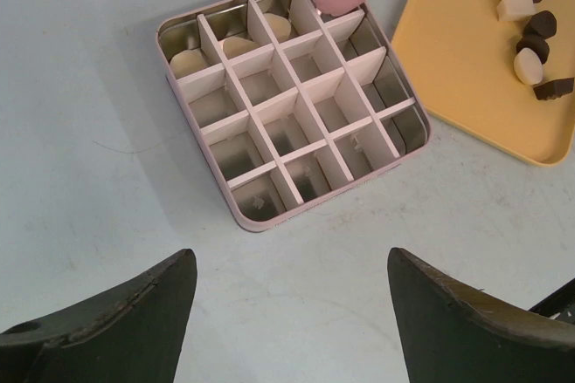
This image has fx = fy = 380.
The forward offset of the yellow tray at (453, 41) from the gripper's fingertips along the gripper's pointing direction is 31.7 centimetres.
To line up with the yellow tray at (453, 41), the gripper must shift right.
